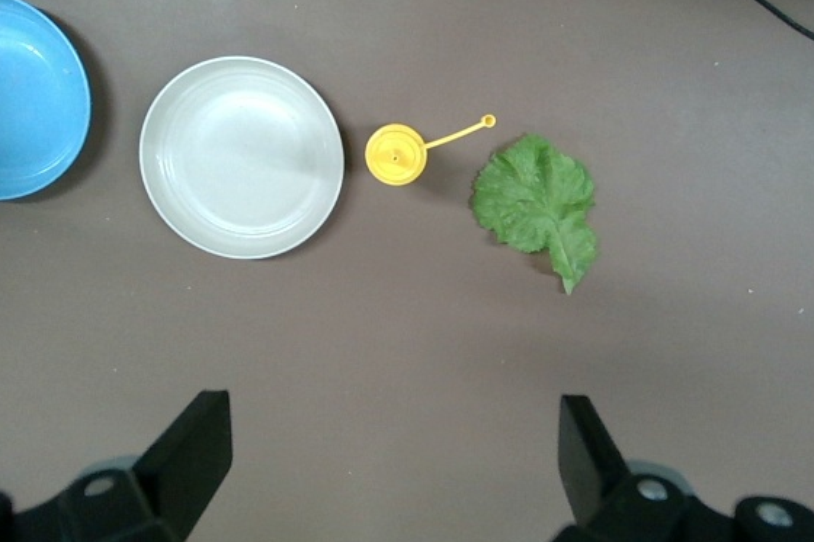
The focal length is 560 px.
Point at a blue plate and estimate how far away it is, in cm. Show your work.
Pixel: (28, 80)
Endpoints: (29, 5), (29, 193)
Size in the image = 193 - 5 = 188 px
Physical size ≈ 18.0 cm
Depth = focal length * physical size / size in the image = 560 * 18.0 / 188 = 53.6 cm
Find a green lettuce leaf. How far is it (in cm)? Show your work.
Pixel: (535, 192)
Endpoints: (489, 163), (596, 245)
Size in the image = sqrt((596 - 489)^2 + (245 - 163)^2) = 135 px
Physical size ≈ 14.3 cm
Depth = focal length * physical size / size in the image = 560 * 14.3 / 135 = 59.3 cm
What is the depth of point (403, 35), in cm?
56.3
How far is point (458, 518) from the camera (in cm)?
64.4
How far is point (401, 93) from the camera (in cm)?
57.1
